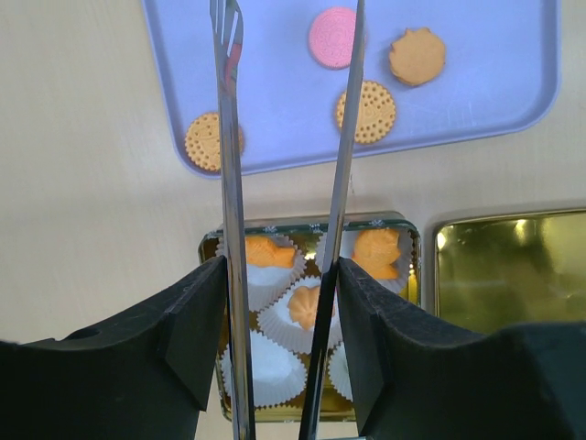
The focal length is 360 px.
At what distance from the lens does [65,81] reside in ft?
1.02

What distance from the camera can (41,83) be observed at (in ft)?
1.03

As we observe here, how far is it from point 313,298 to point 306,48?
0.21 meters

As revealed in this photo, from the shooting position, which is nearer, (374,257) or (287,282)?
(374,257)

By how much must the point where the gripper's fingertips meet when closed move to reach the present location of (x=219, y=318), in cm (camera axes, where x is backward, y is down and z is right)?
(2.4, 1.6, -2.1)

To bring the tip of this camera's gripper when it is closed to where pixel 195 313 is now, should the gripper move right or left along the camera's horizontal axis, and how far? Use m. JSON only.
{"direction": "left", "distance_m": 0.021}

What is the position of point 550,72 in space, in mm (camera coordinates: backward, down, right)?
(-273, -117, 197)

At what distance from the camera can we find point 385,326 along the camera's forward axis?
0.08 metres

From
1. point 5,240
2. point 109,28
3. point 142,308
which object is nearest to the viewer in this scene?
point 142,308

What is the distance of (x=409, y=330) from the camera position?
0.242 ft

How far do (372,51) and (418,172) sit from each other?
104mm

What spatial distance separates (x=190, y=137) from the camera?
30.2 cm

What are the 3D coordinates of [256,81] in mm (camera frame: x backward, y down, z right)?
(-294, -119, -32)

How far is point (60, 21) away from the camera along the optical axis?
11.89 inches

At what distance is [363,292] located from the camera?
10.1 cm

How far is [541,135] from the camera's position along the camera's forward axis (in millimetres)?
285

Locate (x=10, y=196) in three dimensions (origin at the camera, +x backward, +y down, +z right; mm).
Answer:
(-341, -27, -275)

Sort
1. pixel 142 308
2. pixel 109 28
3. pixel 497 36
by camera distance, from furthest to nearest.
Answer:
1. pixel 109 28
2. pixel 497 36
3. pixel 142 308

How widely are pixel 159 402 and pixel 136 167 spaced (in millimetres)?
290

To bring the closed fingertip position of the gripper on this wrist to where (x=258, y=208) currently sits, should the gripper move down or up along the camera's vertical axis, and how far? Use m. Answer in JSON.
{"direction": "up", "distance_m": 0.031}

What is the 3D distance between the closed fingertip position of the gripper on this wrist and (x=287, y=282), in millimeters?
161

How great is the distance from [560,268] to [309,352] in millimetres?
229

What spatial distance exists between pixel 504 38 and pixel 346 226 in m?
0.19

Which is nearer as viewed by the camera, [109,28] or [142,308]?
[142,308]

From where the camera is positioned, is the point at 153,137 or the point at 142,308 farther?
the point at 153,137

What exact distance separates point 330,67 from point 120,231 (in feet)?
0.79

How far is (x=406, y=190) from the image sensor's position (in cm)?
30.5
